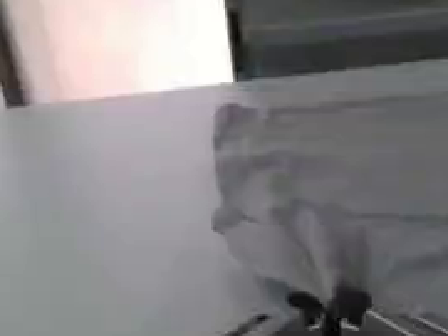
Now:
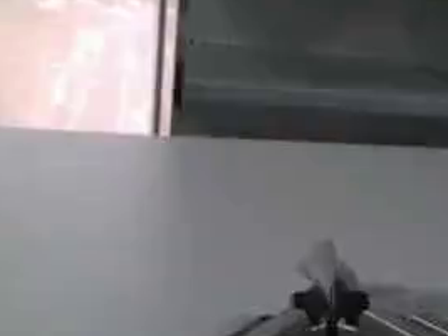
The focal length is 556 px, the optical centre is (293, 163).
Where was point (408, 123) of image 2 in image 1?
out of view
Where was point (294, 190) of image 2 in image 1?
[326, 119]
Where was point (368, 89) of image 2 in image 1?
[441, 4]
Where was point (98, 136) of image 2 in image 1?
[141, 97]
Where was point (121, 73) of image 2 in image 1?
[200, 35]
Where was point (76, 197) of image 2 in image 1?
[110, 156]
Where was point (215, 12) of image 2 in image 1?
out of view
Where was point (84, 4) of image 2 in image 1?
out of view
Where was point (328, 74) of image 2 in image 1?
out of view
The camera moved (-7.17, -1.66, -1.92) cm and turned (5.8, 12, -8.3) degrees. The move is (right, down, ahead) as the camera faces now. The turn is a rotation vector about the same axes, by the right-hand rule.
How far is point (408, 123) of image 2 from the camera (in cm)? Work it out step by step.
Same point in image 1: out of view, so can't triangulate
Estimated depth ≈ 164.0 cm
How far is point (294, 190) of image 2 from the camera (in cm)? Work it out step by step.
Same point in image 1: (326, 119)
Lens distortion: small
Corrected for the turn = (326, 119) rotated by (-5.8, -12, 8.3) degrees = (211, 172)
Disparity in x = 211 - 294 = -83 px
Pixels from centre = 211 - 293 = -82 px
Depth = (focal length · move right - pixels from centre · move ahead) / disparity = (556 · (-7.17) - (-82) · (-1.92)) / (-83) = (-3986.52 - 157.44) / (-83) = -4143.96 / (-83) = 49.9 cm
